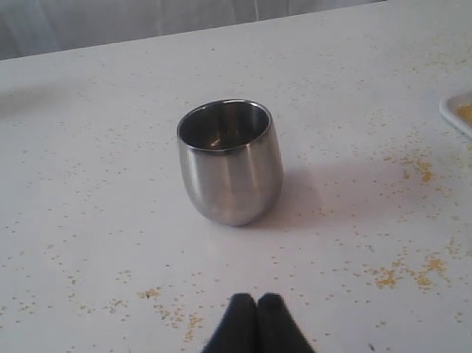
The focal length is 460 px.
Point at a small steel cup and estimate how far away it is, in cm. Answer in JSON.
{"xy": [230, 163], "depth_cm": 30.6}
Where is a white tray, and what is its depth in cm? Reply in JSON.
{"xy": [450, 103], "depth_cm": 44.0}
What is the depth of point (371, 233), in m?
0.33
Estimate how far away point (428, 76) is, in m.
0.49
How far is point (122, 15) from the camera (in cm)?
74.1
